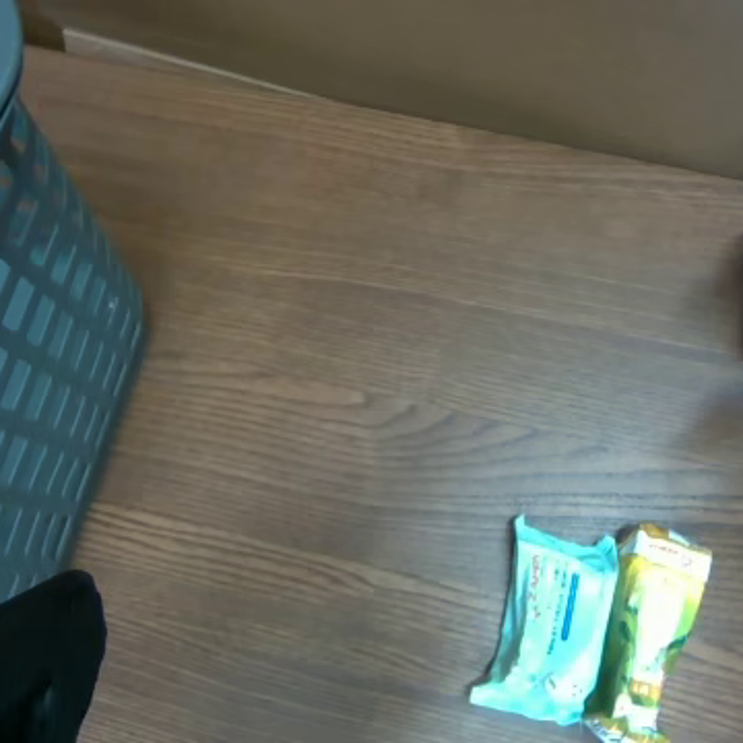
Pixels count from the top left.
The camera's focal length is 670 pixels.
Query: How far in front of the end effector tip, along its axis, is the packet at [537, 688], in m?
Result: That'd be 0.226 meters.
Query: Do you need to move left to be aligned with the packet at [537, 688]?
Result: nope
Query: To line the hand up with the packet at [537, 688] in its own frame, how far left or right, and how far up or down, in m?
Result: Shift 0.061 meters to the right and 0.298 meters down.
